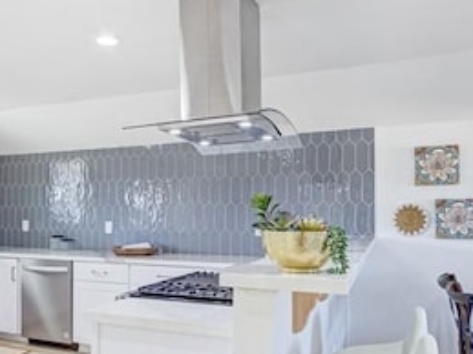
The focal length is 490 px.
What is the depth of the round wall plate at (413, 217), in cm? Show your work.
Edges: (393, 219), (428, 219)
Physical size: about 27.7 cm
Size in pixels = 428 - 393 = 35 px
Depth = focal length * physical size / size in pixels = 490 * 27.7 / 35 = 387.8 cm
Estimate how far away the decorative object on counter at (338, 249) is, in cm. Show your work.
Edges: (336, 225), (338, 273)
Physical size: about 16.0 cm
Size in pixels = sqrt((338 - 336)^2 + (273 - 225)^2) = 48 px
Depth = focal length * physical size / size in pixels = 490 * 16.0 / 48 = 163.3 cm
